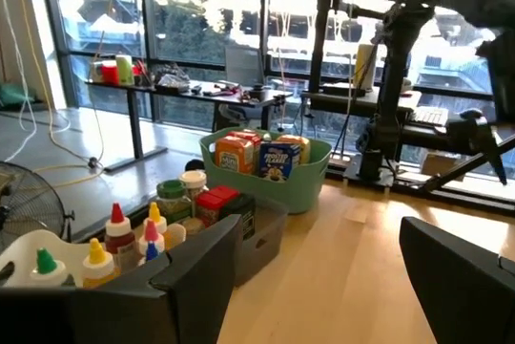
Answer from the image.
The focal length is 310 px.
Taking the gripper as zero, is the tiny bottle at (51,275)'s sideways error toward the camera's left or right? Answer: Left
If the gripper sweeps from the far left of the camera view to the far right, does it pass the tiny bottle at (51,275) before or after passing its current position? Answer: Before
